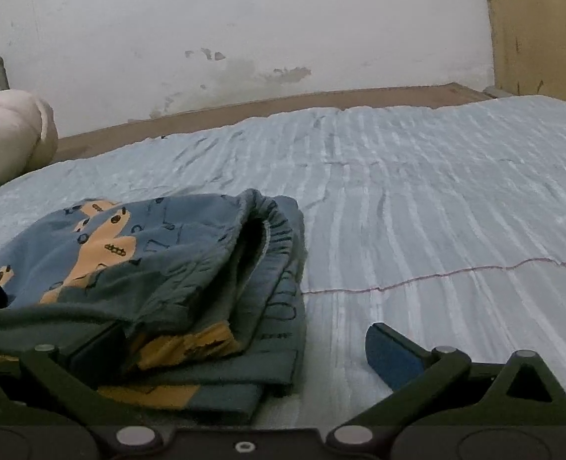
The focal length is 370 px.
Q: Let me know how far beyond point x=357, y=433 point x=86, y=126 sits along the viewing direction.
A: roughly 56.9 inches
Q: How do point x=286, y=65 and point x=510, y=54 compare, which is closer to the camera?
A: point x=510, y=54
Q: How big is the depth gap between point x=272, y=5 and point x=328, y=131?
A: roughly 28.5 inches
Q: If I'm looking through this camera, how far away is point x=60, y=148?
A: roughly 48.2 inches
